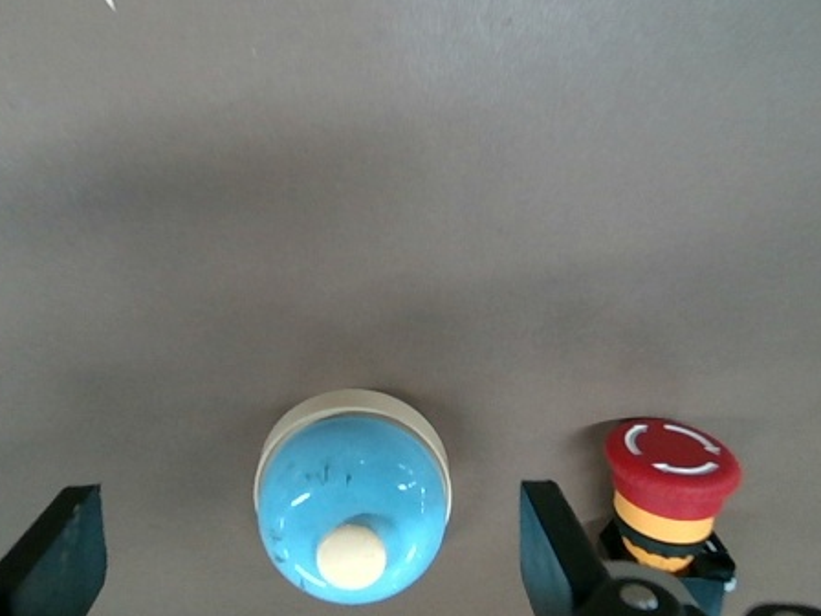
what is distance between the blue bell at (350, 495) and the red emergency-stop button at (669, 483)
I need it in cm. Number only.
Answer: 9.2
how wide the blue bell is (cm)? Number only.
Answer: 6.1
